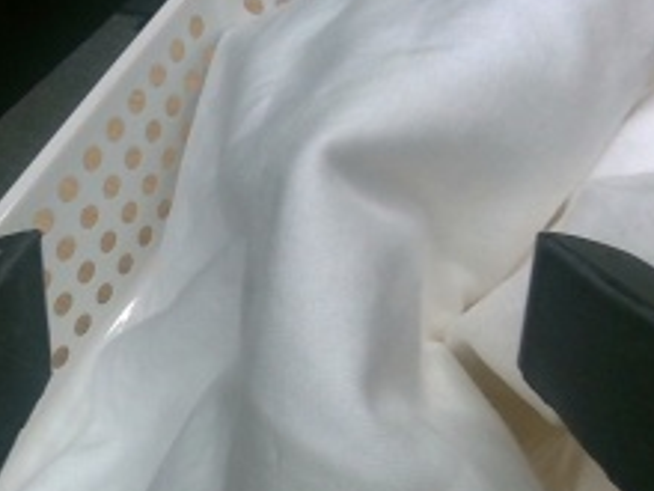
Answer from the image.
Operator: If you measured from the camera, how much farther would the spot at (188, 96) be than the spot at (459, 233)?
Robot: Approximately 13.1cm.
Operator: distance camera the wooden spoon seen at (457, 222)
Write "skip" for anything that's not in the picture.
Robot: skip
Operator: white cloth visible? True or false?
Robot: True
